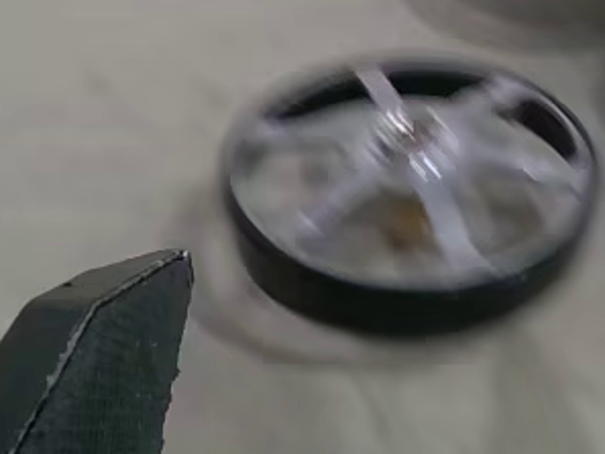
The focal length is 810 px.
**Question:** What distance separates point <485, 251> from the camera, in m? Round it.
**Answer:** 0.17 m

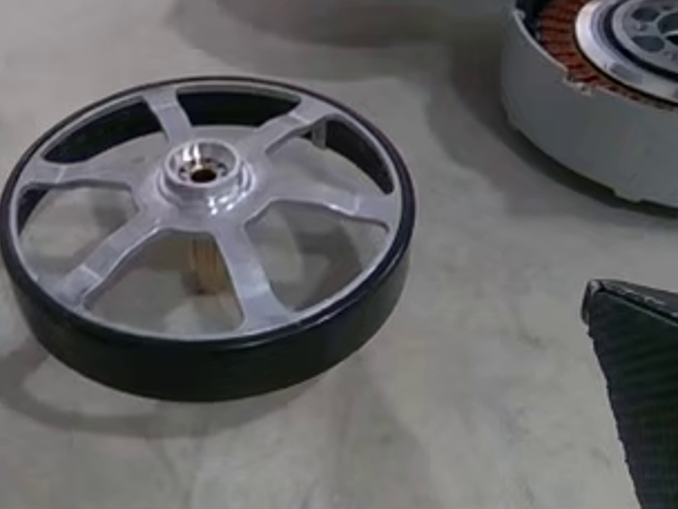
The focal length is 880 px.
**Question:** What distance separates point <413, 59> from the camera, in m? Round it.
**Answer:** 0.26 m

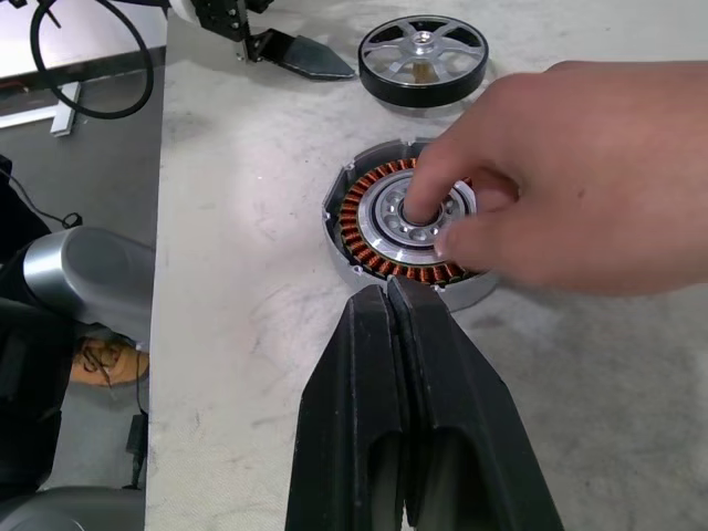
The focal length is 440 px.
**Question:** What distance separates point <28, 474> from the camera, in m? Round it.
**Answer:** 0.31 m

